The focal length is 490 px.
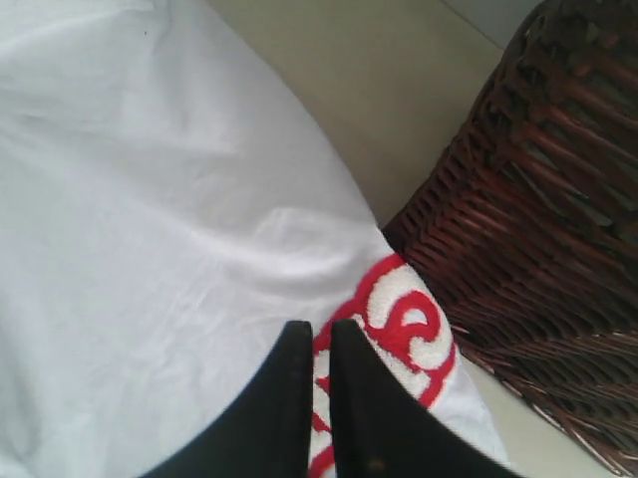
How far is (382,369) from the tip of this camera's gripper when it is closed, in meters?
0.032

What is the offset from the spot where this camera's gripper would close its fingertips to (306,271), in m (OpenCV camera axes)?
(-0.010, 0.005, 0.248)

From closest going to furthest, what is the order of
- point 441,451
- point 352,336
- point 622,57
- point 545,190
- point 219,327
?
point 441,451
point 352,336
point 622,57
point 545,190
point 219,327

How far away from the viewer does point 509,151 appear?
20.9 cm

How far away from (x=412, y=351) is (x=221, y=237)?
158 mm

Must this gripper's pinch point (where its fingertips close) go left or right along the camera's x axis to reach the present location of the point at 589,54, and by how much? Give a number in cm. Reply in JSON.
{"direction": "right", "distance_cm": 8.4}

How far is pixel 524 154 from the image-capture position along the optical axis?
0.204 meters

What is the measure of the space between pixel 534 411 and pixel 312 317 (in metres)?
0.192

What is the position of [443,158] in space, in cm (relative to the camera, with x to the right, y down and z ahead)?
(7.3, -3.5, 28.5)

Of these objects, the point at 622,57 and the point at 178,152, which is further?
the point at 178,152

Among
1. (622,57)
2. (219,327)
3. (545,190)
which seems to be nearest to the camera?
(622,57)

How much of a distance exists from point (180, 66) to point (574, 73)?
0.318m

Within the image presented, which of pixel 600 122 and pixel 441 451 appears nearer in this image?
pixel 441 451

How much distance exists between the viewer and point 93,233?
348 mm

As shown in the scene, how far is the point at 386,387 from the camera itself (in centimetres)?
8.6

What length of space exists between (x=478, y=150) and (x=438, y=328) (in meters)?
0.131

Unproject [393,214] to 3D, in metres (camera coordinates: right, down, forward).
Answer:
(0.066, -0.004, 0.425)

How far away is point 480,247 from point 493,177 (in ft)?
0.190

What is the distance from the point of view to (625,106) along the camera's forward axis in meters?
0.160

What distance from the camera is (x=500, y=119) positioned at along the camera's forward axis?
0.209 metres

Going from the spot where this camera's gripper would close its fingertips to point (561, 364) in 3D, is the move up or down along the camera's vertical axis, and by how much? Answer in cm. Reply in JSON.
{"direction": "down", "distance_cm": 5.5}

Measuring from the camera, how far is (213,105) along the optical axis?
15.67 inches

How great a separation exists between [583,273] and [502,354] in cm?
13.9

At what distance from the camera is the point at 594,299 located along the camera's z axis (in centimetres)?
23.6

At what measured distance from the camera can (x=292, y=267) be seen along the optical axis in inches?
14.51

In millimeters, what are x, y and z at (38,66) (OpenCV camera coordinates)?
(-214, -118, 381)

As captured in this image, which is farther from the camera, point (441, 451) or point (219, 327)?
point (219, 327)
